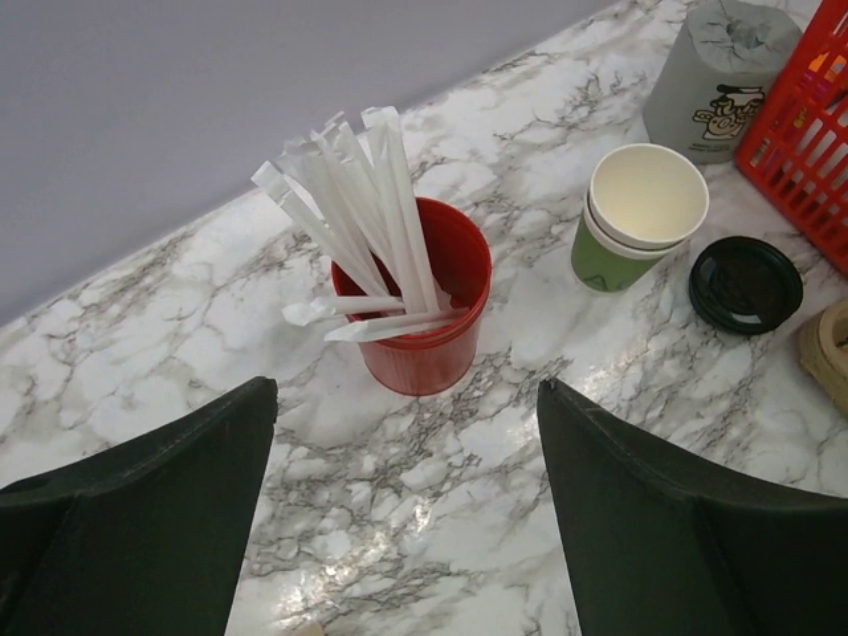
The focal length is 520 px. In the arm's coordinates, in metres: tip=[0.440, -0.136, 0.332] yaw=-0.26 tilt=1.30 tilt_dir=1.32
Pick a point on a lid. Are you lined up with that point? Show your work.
Lid: pixel (746, 288)
Spot straight below the gripper: (429, 500)
Error right in the image ~ 0.292 m
Error up in the image ~ 0.179 m
Image right, in the arm's axes = (cos(yaw), sin(yaw)) = (cos(-0.26), sin(-0.26)) = (0.966, -0.257)
Image up, in the arm's axes = (-sin(yaw), cos(yaw)) = (0.257, 0.966)
Move = error right * image right + error up * image up = 0.292 * (0.966, -0.257) + 0.179 * (0.257, 0.966) = (0.328, 0.098) m
Goal = tip + move = (0.440, -0.136) + (0.328, 0.098) = (0.768, -0.038) m
Distance to move = sqrt(0.328**2 + 0.098**2) = 0.342 m
Lined up (within 0.02 m)? 0.342 >= 0.02, so no
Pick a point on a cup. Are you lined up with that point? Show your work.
Cup: pixel (419, 363)
Spot straight below the gripper: (429, 500)
Error right in the image ~ -0.006 m
Error up in the image ~ 0.083 m
Image right, in the arm's axes = (cos(yaw), sin(yaw)) = (cos(-0.26), sin(-0.26)) = (0.966, -0.257)
Image up, in the arm's axes = (-sin(yaw), cos(yaw)) = (0.257, 0.966)
Move = error right * image right + error up * image up = -0.006 * (0.966, -0.257) + 0.083 * (0.257, 0.966) = (0.016, 0.082) m
Goal = tip + move = (0.440, -0.136) + (0.016, 0.082) = (0.456, -0.054) m
Distance to move = sqrt(0.016**2 + 0.082**2) = 0.084 m
Lined up (within 0.02 m)? 0.084 >= 0.02, so no
